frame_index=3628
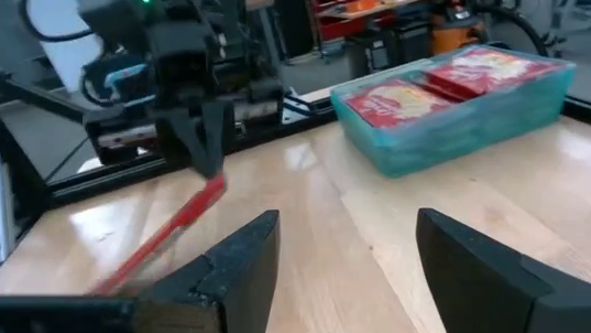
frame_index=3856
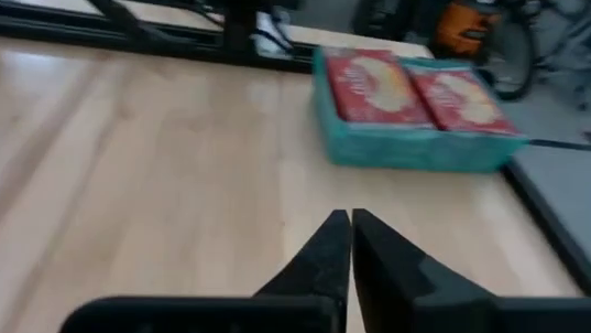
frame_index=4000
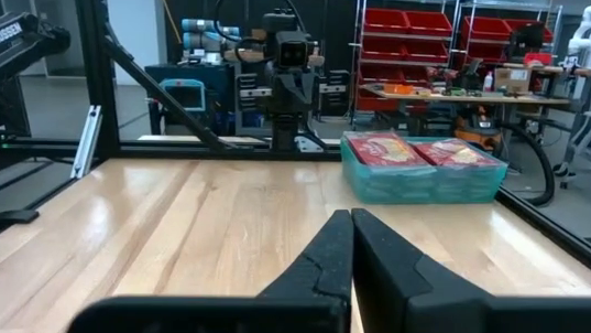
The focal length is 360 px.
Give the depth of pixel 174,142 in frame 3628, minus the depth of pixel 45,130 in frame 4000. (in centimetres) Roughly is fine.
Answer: -322
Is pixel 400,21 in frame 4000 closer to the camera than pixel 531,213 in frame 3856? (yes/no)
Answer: No
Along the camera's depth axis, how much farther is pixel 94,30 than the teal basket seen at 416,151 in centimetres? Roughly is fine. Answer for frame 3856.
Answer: 11
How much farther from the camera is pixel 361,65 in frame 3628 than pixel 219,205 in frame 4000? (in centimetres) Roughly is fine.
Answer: 228
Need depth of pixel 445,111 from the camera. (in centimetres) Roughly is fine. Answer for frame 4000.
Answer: 317
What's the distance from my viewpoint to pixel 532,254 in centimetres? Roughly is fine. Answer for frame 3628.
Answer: 26
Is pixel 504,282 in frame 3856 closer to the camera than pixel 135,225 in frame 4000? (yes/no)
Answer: Yes
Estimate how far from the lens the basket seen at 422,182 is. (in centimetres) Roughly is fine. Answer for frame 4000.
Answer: 55
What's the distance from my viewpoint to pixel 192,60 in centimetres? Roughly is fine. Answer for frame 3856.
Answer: 54
